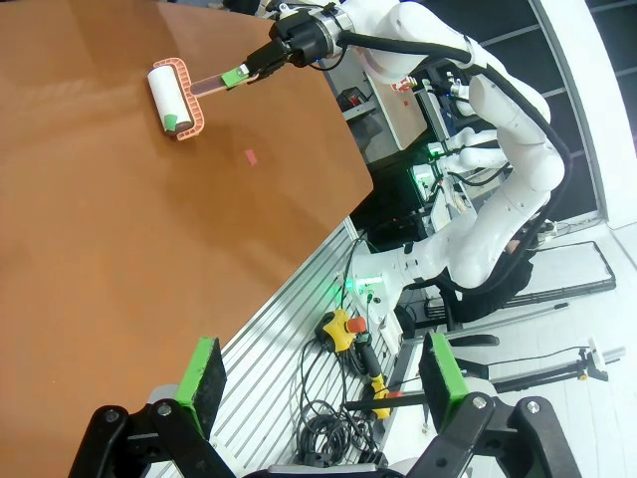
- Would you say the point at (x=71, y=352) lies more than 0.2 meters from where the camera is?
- Yep.
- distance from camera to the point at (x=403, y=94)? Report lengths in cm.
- Estimated at 229.8 centimeters.
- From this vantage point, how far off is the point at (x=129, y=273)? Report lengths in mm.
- It's about 389 millimeters away.
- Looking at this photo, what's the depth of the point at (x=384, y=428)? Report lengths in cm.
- The point at (x=384, y=428) sits about 88.4 centimeters away.
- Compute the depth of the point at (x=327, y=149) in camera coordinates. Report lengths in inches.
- 36.6 inches.
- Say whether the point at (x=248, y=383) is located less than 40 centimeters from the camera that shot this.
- Nope.
